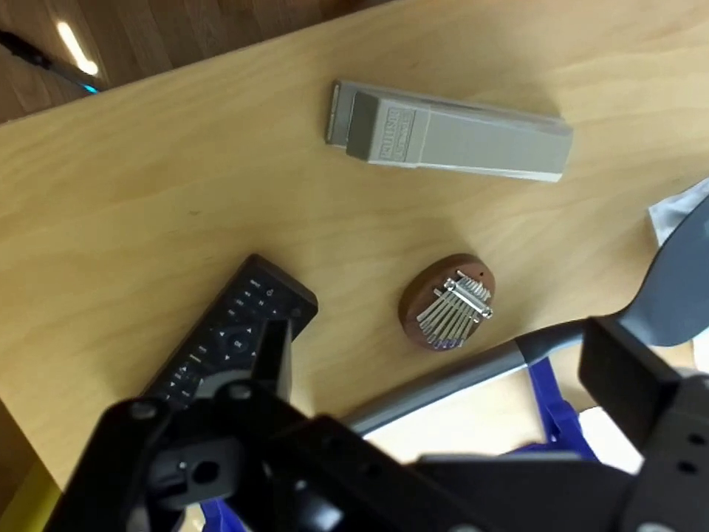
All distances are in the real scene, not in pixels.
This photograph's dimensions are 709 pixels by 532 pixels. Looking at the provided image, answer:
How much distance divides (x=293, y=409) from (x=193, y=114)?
24.7 cm

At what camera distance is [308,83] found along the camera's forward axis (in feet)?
1.020

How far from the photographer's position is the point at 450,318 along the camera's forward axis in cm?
35.6

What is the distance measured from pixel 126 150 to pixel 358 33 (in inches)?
5.88

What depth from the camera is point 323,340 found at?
376mm

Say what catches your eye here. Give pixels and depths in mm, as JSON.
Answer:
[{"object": "round brown thumb piano", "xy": [448, 302], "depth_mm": 353}, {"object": "long grey stapler", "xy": [467, 133], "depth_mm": 282}, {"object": "pale wooden worktop", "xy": [155, 184], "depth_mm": 322}]

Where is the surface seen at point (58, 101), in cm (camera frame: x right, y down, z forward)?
(-54.3, -30.2, 97.9)

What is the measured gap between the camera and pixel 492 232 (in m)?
0.361

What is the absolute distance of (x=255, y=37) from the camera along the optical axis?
0.974 meters

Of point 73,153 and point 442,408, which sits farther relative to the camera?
point 442,408

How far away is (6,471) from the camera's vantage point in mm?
1291

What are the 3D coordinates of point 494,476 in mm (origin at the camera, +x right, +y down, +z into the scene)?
(24, 36, 92)

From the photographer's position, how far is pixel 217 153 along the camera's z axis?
31.9 cm

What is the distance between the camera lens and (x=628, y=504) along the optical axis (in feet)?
0.251

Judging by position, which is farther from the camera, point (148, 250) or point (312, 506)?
point (148, 250)

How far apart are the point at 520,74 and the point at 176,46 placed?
0.815 meters

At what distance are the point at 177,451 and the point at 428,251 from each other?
270mm

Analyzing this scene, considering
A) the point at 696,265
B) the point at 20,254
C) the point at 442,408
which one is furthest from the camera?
the point at 442,408
